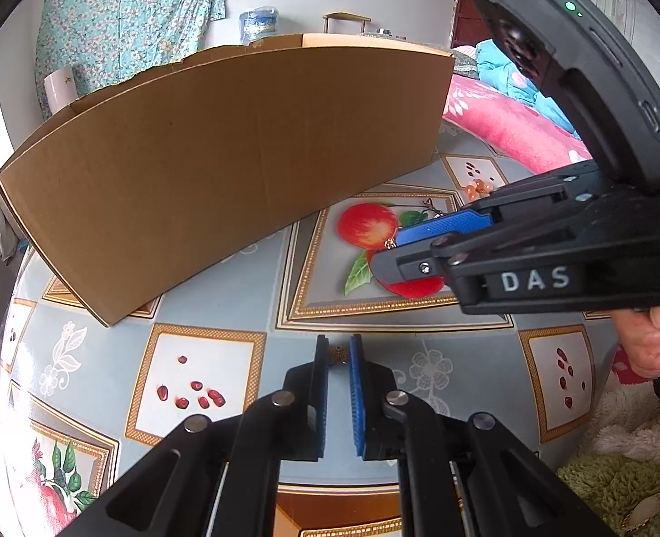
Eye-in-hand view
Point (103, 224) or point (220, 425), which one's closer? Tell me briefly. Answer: Point (220, 425).
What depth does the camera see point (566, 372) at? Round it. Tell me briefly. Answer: Roughly 11 centimeters from the viewpoint.
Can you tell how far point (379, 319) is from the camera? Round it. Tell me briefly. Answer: Around 14 centimeters.
